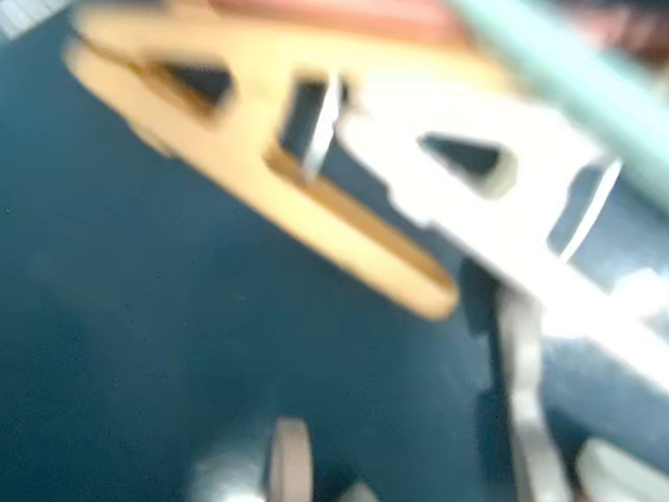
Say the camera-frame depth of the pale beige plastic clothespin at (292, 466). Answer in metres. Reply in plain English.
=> About 0.095 m.
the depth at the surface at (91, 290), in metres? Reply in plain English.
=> It's about 0.101 m away.
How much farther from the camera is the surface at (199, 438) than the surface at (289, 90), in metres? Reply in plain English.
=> About 0.025 m.
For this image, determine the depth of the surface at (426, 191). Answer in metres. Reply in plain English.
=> The depth is 0.083 m.
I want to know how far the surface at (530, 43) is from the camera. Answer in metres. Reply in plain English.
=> Looks like 0.067 m.
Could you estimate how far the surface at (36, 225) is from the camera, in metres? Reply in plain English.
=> 0.099 m or so.
